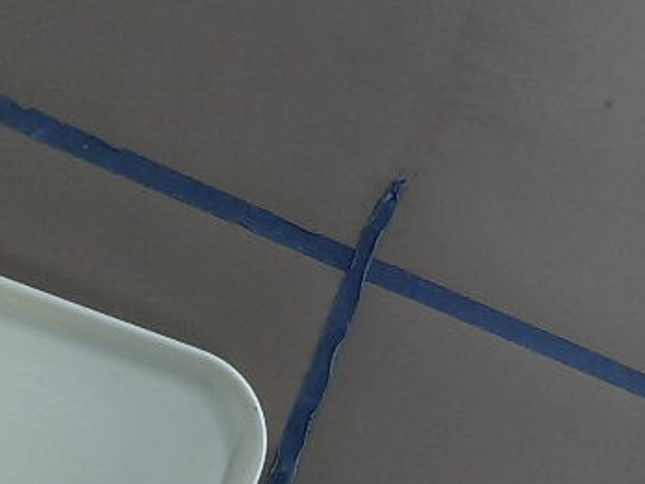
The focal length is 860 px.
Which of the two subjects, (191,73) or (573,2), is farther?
(573,2)

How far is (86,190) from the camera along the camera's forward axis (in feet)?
1.075

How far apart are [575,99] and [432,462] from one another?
16.9 cm

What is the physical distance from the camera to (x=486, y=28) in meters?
0.371

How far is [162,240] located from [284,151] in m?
0.058

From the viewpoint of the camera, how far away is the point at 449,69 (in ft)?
1.196

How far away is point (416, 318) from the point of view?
34.5 cm

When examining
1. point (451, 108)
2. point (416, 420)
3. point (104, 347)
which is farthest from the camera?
point (451, 108)

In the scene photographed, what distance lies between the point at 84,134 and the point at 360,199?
0.344ft

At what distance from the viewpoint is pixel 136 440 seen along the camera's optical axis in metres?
0.313

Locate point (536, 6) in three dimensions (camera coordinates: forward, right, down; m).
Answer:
(0.378, 0.093, -0.102)

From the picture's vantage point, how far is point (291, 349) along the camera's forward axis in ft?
1.092

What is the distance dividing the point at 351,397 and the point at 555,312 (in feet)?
0.314

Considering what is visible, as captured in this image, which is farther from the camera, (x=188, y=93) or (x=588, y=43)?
(x=588, y=43)

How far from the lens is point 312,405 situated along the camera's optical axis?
0.332m

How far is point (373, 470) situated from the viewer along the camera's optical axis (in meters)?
0.332

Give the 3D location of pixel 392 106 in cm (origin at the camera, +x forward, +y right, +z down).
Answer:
(35.7, 2.9, -5.5)

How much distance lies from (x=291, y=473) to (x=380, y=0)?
19.3 centimetres

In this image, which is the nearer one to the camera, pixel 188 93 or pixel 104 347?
pixel 104 347

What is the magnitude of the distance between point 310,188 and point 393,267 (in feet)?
0.149

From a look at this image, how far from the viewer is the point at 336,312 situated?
1.112 ft

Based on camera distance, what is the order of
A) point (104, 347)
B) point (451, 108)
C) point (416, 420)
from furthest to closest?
1. point (451, 108)
2. point (416, 420)
3. point (104, 347)

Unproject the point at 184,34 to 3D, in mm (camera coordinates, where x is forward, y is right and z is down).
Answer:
(344, -51, -78)
